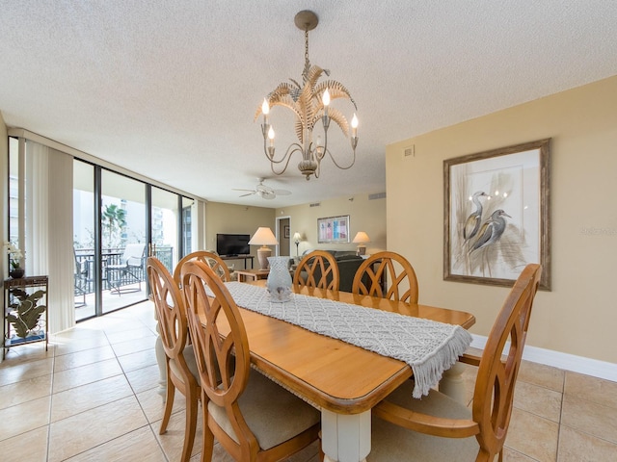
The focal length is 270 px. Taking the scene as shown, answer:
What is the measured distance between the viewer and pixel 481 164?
2.59 meters

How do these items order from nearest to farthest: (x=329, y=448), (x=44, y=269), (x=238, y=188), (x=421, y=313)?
(x=329, y=448) < (x=421, y=313) < (x=44, y=269) < (x=238, y=188)

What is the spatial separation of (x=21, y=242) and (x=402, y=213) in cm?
419

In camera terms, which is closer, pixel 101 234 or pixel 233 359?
pixel 233 359

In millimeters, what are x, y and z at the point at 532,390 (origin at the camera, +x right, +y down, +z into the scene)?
(1599, 1138, 1904)

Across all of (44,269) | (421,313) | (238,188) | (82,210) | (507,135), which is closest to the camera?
(421,313)

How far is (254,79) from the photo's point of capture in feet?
6.47

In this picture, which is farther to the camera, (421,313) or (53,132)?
(53,132)

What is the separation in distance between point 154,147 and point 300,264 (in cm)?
256

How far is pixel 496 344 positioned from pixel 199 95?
2492 mm

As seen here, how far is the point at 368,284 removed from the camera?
14.7 ft

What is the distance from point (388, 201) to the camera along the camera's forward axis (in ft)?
10.9

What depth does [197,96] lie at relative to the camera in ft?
7.27

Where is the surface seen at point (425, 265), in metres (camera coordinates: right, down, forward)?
(1.32, 0.38, 3.00)

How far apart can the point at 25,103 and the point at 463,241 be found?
415 centimetres

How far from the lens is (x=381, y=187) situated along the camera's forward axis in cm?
604

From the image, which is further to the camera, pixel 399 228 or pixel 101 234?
pixel 101 234

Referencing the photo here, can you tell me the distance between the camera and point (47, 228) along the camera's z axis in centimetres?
304

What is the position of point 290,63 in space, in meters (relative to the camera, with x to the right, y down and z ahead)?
(-0.12, -1.13, 1.79)

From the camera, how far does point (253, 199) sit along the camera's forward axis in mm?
7562

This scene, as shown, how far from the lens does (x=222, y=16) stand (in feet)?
4.64

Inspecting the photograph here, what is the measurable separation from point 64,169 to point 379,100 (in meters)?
3.73

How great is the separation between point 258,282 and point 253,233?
6.48 m
